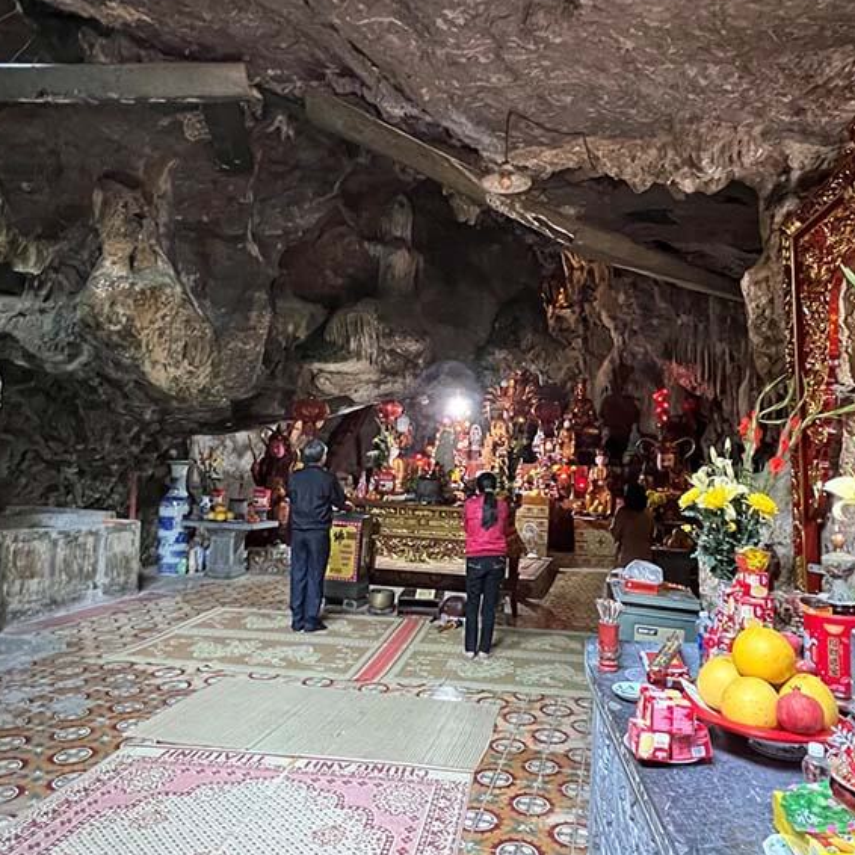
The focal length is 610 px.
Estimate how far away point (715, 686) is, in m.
1.73
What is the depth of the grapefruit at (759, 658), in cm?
169.2
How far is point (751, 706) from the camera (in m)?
1.58
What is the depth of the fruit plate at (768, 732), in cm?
152.8
